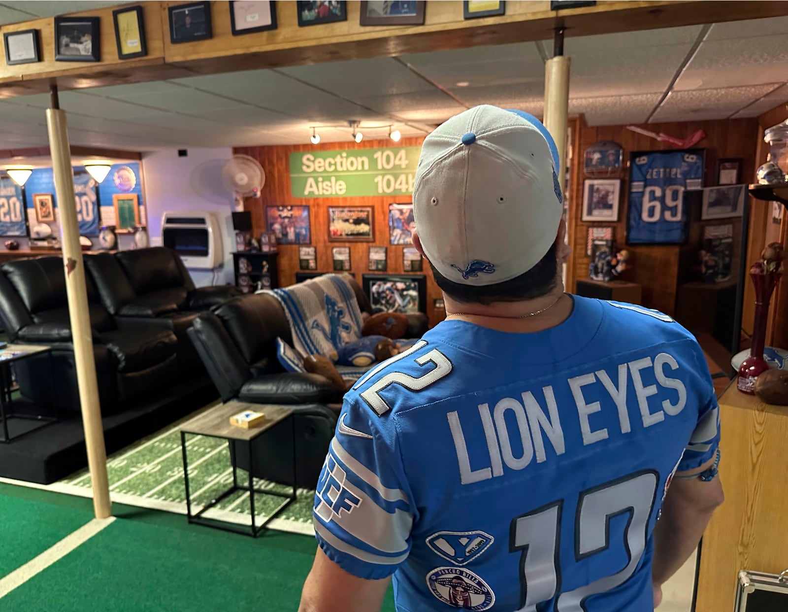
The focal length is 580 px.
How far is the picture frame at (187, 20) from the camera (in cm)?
199.6
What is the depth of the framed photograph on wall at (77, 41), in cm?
223.6
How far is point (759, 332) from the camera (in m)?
1.870
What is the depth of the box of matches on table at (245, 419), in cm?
286.5
